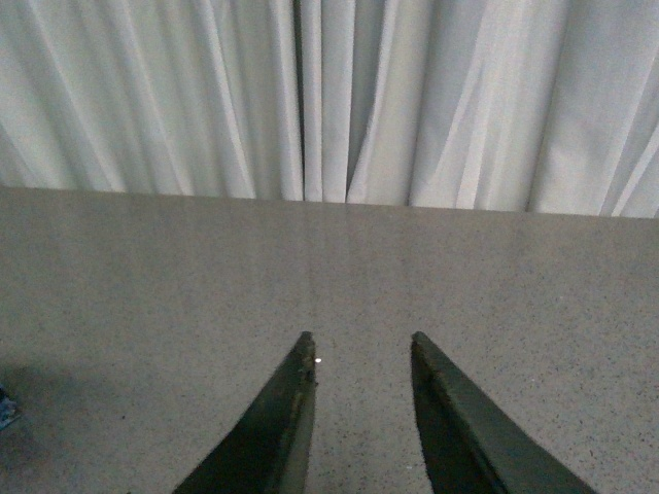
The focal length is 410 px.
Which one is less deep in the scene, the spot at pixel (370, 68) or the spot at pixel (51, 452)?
The spot at pixel (51, 452)
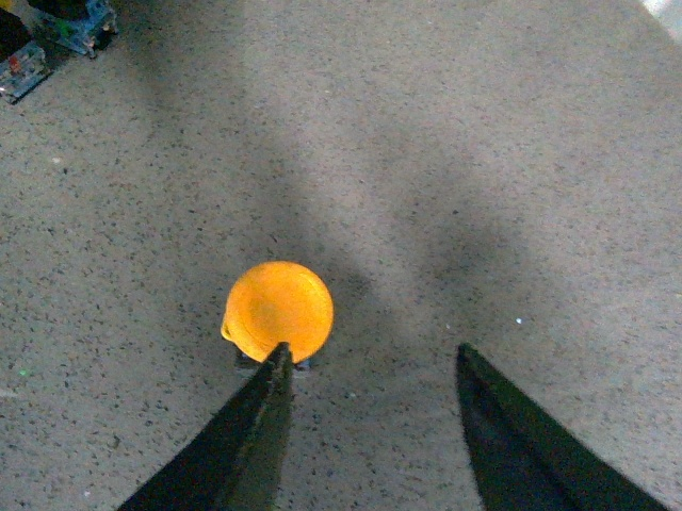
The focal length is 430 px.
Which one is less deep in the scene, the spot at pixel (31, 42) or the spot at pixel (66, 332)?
The spot at pixel (66, 332)
